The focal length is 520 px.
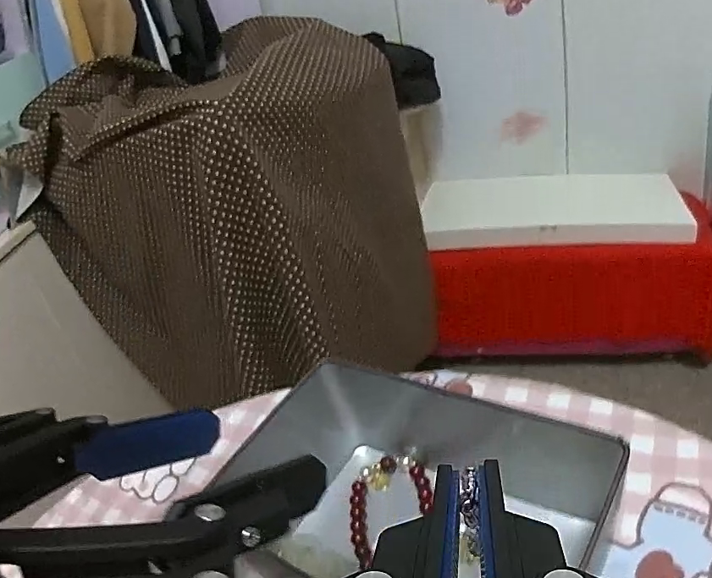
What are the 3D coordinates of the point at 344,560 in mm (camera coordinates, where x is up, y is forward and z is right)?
(-124, 221, -9)

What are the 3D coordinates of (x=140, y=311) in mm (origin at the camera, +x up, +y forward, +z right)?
(-31, 922, -404)

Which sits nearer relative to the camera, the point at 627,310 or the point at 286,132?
the point at 286,132

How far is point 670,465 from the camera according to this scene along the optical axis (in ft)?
0.697

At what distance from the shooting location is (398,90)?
1.109m

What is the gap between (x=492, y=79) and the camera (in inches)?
48.37

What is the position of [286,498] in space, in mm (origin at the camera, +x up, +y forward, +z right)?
(-58, 140, -21)

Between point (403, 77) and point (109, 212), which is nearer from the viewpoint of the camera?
point (109, 212)

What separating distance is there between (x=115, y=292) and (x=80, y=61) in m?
0.474

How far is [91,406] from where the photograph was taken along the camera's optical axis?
90.3cm

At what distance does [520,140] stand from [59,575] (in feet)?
4.514

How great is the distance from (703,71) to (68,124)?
4.534 ft

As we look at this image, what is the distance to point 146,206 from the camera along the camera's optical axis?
2.437ft

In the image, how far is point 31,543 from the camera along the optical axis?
0.284 ft

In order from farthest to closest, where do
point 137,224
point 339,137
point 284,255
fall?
1. point 339,137
2. point 137,224
3. point 284,255

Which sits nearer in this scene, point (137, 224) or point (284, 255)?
point (284, 255)

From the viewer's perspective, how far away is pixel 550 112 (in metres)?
1.230

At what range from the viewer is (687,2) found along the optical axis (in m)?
0.943

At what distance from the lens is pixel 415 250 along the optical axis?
1.078m

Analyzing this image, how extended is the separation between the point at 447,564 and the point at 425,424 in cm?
14.8

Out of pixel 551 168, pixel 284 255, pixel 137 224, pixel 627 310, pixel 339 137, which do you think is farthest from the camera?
pixel 551 168

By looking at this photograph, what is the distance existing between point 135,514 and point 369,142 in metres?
0.757

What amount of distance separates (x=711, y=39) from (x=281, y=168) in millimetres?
1080
